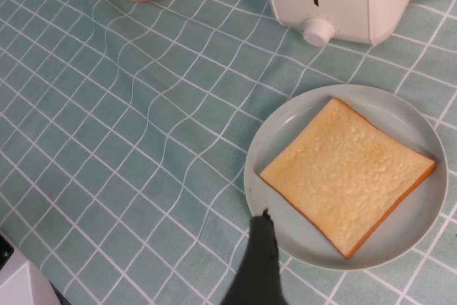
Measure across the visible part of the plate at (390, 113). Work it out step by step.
Physical size ≈ 18.8 cm
Edge pixels: (286, 103), (408, 249)
Apparent size = √((408 - 286)² + (249 - 103)²) = 190 px
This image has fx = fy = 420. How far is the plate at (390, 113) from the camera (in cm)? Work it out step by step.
Distance = focal length · physical size / apparent size = 420 · 18.8 / 190 = 41.6 cm
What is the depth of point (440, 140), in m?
0.412
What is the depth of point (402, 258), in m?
0.384
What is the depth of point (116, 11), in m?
0.657
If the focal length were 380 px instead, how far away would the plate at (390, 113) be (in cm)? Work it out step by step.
Distance = focal length · physical size / apparent size = 380 · 18.8 / 190 = 37.6 cm
